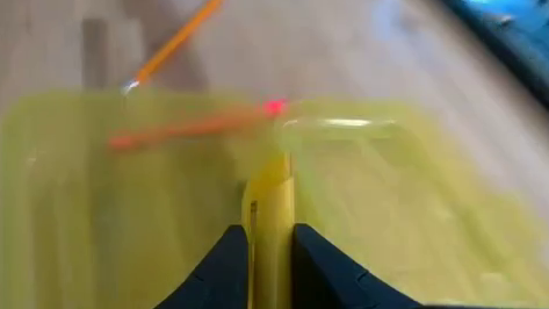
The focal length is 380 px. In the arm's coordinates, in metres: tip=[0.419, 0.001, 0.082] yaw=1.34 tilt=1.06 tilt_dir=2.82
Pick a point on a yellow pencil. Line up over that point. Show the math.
Yellow pencil: pixel (269, 215)
Going straight down, the gripper lands at: (266, 241)
Offset right in the picture ≈ -0.002 m
Offset up in the picture ≈ 0.001 m
Picture right, in the arm's axes = (cos(yaw), sin(yaw)) = (cos(1.34), sin(1.34)) = (0.229, 0.973)
Picture up, in the arm's axes = (-sin(yaw), cos(yaw)) = (-0.973, 0.229)
Move = offset right × picture right + offset up × picture up = -0.002 × (0.229, 0.973) + 0.001 × (-0.973, 0.229) = (-0.001, -0.002) m
Target = tip + move = (0.419, 0.001) + (-0.001, -0.002) = (0.418, -0.001) m
Distance to move = √((-0.001)² + (-0.002)²) = 0.002 m
Lined up to begin with (within 0.02 m)? 0.002 < 0.02, so yes
